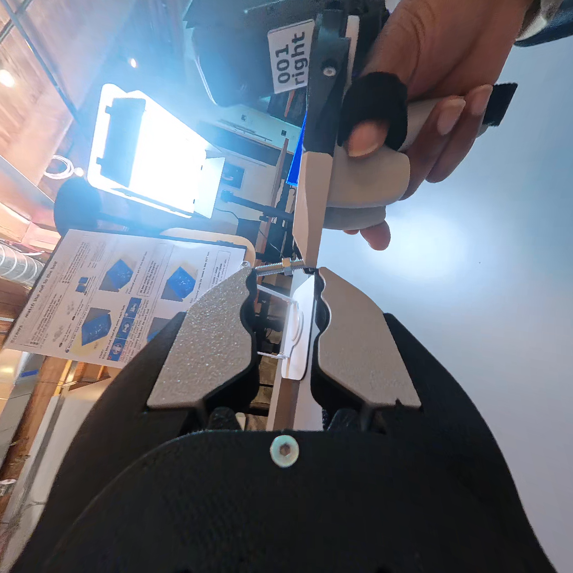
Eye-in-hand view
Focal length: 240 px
more remote of the point at (552, 258) and the point at (18, 231)	The point at (18, 231)
the point at (20, 264) depth (from camera)	205 centimetres
which farther the point at (508, 59) or the point at (31, 520)	The point at (31, 520)
direct distance the point at (506, 279)–the point at (508, 59)	19 centimetres
the point at (181, 28) range from camera	403 centimetres
sensor-to-point at (506, 279) distance	16 centimetres
